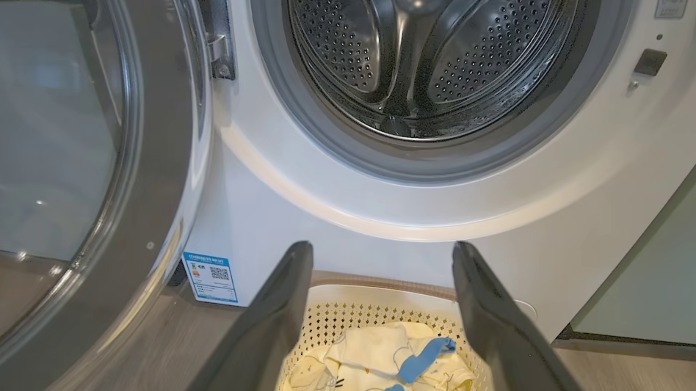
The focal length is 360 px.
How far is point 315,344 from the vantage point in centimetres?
53.5

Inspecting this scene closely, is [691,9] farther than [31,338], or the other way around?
[691,9]

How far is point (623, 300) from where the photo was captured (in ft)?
1.546

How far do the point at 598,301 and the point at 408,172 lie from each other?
34.2 cm

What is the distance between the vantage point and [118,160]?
279 mm

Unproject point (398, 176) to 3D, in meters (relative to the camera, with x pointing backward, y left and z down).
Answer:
(-0.421, -0.058, -0.022)

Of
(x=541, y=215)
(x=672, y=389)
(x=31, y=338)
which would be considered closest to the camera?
(x=31, y=338)

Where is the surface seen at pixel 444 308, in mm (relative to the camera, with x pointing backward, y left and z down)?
(-496, -134, 159)

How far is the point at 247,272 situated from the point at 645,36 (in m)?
0.541

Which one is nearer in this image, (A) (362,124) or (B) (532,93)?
(B) (532,93)

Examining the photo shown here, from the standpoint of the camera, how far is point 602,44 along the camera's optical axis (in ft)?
0.966

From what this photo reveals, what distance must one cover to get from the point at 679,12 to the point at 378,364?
43.6 centimetres

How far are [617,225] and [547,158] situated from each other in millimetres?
126

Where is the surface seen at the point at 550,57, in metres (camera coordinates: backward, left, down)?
(-0.332, -0.194, -0.133)

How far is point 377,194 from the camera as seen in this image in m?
0.439

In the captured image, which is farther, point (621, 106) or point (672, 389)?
point (672, 389)

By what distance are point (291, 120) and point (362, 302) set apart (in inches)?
10.83

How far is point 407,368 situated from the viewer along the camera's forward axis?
1.322 ft

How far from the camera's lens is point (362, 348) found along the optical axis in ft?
1.329

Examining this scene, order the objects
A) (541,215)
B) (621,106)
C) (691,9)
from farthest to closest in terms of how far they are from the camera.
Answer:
(541,215), (621,106), (691,9)

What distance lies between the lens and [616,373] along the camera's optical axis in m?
0.561

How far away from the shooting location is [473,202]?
0.423 metres
